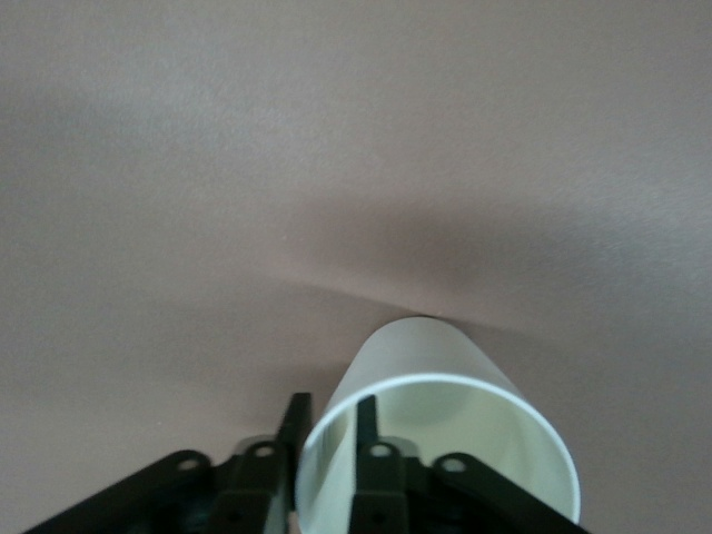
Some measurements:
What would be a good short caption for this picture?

Gripper at a white cup

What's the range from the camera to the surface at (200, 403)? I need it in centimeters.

20.7

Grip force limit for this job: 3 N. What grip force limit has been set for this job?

3 N

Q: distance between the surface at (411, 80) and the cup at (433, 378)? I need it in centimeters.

12.2

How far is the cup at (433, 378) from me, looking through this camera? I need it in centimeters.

11.0

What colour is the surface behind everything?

It is a plain greyish-beige.

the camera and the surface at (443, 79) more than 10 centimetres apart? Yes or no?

yes

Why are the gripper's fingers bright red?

They aren't red; the gripper's fingers are black.

